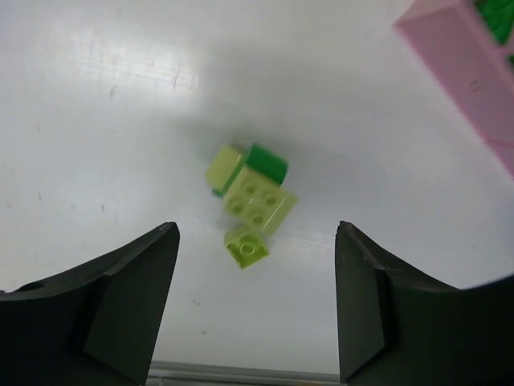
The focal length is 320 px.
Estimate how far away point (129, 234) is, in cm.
28.9
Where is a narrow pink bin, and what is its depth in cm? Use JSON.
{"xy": [446, 31], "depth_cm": 21.7}
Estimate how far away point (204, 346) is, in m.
0.34
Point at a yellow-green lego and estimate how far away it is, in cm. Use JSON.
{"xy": [254, 199], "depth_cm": 21.0}
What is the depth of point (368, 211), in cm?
31.2
